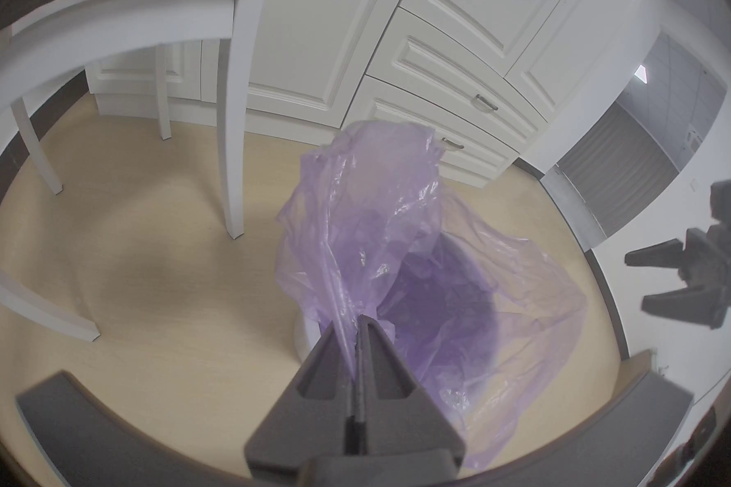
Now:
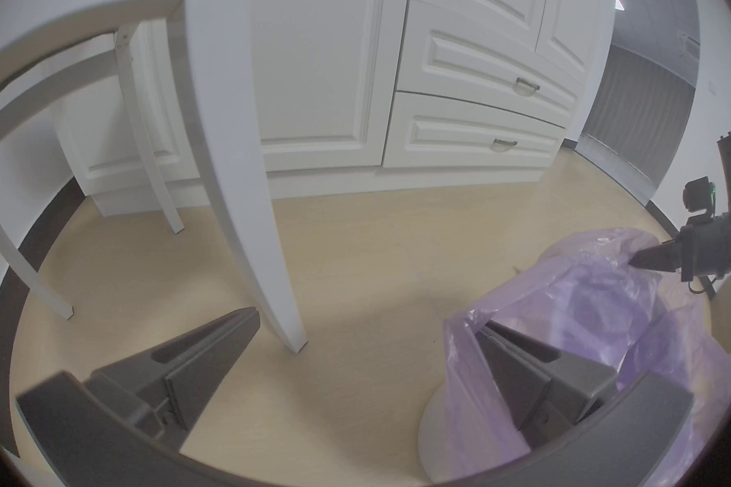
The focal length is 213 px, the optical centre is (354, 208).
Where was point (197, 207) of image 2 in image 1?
[185, 123]
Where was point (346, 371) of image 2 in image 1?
[263, 259]
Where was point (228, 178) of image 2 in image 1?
[229, 108]
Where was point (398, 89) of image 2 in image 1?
[367, 73]
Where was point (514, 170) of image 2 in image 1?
[458, 170]
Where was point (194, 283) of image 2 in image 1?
[171, 179]
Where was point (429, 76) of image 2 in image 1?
[396, 71]
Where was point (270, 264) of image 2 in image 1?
[235, 155]
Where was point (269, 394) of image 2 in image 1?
[207, 261]
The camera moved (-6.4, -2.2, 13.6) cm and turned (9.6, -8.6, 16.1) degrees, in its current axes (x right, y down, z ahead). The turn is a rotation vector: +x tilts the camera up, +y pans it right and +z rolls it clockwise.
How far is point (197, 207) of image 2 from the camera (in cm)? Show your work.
Match in image 1: (185, 123)
Lens distortion: too large to triangulate
Estimated depth ≈ 45.6 cm
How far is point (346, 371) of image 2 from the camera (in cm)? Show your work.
Match in image 1: (263, 259)
Lens distortion: too large to triangulate
Estimated depth ≈ 24.2 cm
